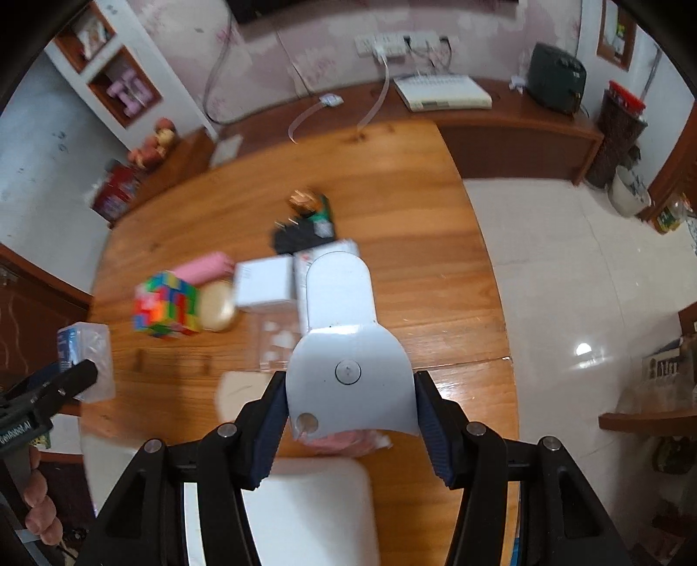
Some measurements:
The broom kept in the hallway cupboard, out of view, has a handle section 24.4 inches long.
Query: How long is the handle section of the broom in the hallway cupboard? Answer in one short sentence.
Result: The broom's handle section is 24.4 inches long.
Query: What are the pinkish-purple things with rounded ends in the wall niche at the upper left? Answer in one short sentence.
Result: They look like dumbbells.
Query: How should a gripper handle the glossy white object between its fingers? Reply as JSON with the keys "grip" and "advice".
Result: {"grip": "gentle, from both sides", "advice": "Keep it steady and lower it slowly so it does not slip or knock other items."}
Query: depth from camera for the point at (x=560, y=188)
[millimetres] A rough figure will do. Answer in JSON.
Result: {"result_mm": 902}
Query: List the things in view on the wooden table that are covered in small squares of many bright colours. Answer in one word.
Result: Cube
